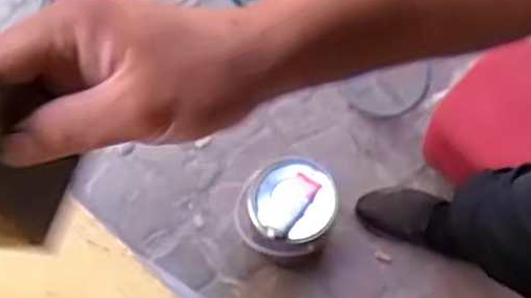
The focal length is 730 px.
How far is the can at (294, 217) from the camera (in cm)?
130.8
